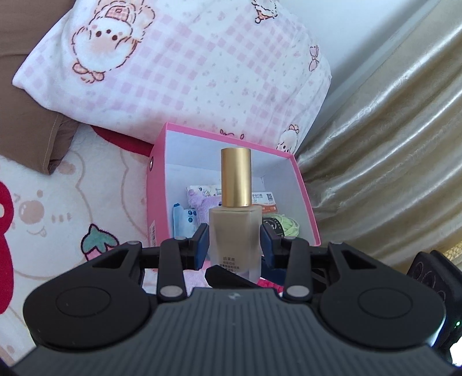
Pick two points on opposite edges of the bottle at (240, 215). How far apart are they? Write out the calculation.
Actual size ≈ 3.6 cm
Edges: (209, 215), (261, 215)
Size in the image = 261 - 209 = 52 px
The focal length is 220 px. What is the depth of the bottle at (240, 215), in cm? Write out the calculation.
Distance = focal length * actual size / size in the image = 220 * 3.6 / 52 = 15.2 cm
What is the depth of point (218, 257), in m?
0.14
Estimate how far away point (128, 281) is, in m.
0.06
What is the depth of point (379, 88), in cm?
51.2
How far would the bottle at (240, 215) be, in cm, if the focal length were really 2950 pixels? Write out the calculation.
Distance = focal length * actual size / size in the image = 2950 * 3.6 / 52 = 204.2 cm
